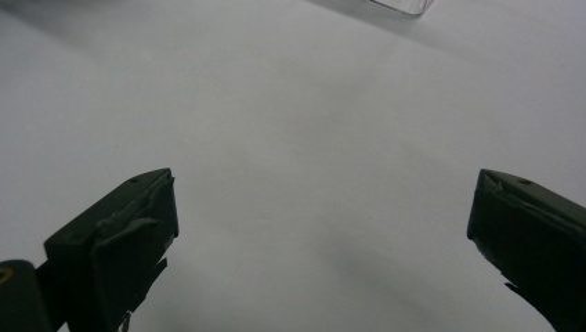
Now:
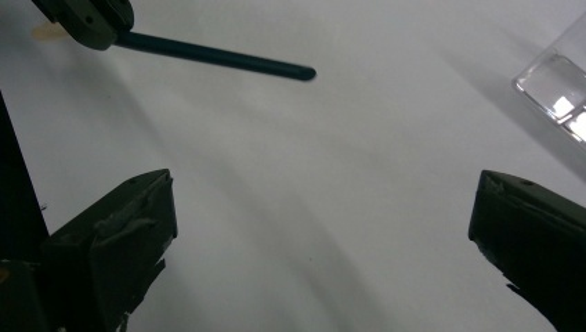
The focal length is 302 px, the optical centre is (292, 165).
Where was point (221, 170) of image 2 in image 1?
[31, 113]
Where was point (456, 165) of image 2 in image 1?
[237, 39]
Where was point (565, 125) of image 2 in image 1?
out of view
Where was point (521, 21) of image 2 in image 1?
out of view
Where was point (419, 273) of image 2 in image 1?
[212, 124]
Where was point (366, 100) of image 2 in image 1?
[155, 20]
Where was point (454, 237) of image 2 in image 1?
[239, 89]
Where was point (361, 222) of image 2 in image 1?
[159, 106]
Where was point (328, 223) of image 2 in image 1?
[130, 117]
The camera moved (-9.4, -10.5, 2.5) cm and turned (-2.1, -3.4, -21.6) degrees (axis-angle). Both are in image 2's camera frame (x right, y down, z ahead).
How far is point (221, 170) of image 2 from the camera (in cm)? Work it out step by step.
Same point in image 1: (31, 113)
Lens distortion: small
Corrected for the turn = (31, 113) rotated by (2.1, 3.4, 21.6) degrees = (95, 18)
Disparity in y = 18 - 170 = -152 px
Pixels from centre = 18 - 165 = -147 px
Depth = (focal length * move down - pixels from centre * move ahead) / disparity = (302 * (-10.5) - (-147) * 2.5) / (-152) = (-3171 - (-367.5)) / (-152) = -2803.5 / (-152) = 18.4 cm
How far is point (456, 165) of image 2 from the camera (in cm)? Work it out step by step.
Same point in image 1: (237, 39)
Lens distortion: small
Corrected for the turn = (237, 39) rotated by (2.1, 3.4, 21.6) degrees = (307, 18)
Disparity in x = 307 - 456 = -149 px
Pixels from centre = 307 - 292 = 15 px
Depth = (focal length * move right - pixels from centre * move ahead) / disparity = (302 * (-9.4) - 15 * 2.5) / (-149) = (-2838.8 - 37.5) / (-149) = -2876.3 / (-149) = 19.3 cm
